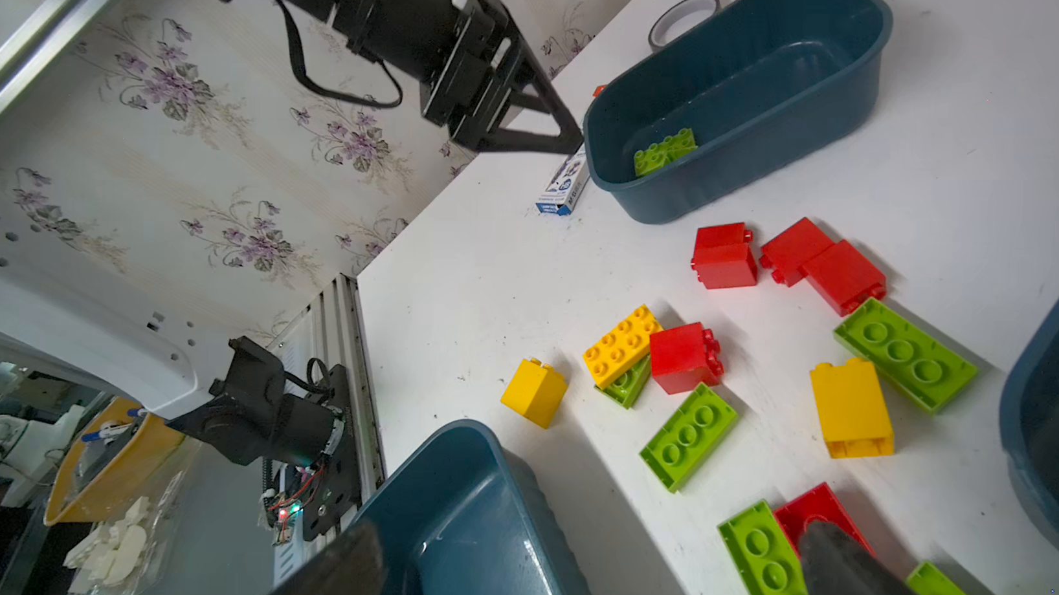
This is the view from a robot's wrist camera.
If the yellow brick @ (537, 386) were pushed straight toward the yellow lego @ (857, 429), which way would it move from the camera's view, right or left?
=> Right
If the yellow lego @ (857, 429) is handed over to where the yellow brick @ (537, 386) sits, which way does it travel in the image, left or right?
=> Left
